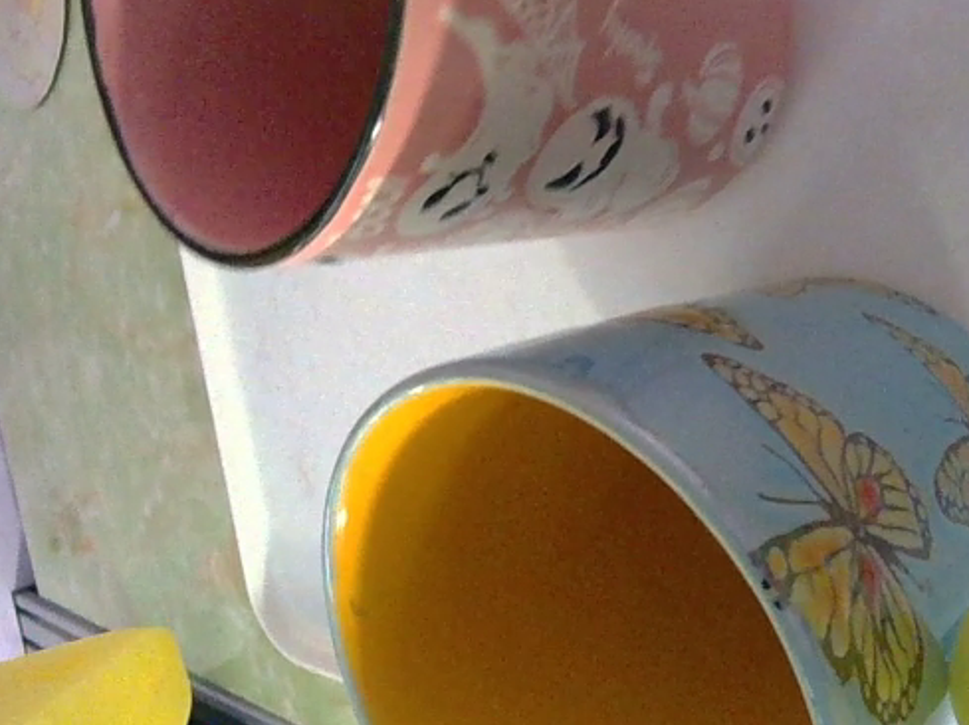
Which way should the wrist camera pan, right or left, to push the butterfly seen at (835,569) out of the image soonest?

left

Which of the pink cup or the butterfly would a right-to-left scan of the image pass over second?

the pink cup

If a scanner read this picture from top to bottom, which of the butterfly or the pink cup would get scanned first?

the pink cup

